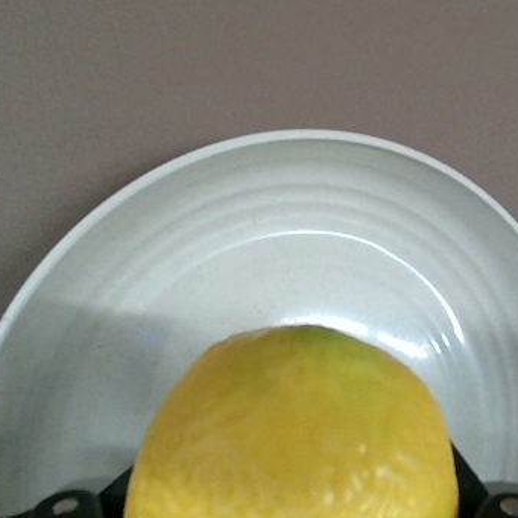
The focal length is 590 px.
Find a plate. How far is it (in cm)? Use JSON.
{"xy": [348, 231], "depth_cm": 19.6}
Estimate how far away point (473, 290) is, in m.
0.206
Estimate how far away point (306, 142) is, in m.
0.174
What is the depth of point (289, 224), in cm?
18.8
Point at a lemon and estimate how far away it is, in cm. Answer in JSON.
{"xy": [293, 467], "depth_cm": 9.1}
